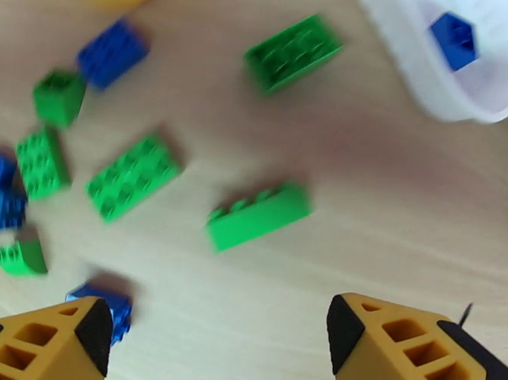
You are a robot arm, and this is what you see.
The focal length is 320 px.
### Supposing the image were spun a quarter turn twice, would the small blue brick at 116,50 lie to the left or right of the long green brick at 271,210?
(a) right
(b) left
(a)

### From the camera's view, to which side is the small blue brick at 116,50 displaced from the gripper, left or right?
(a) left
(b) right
(a)

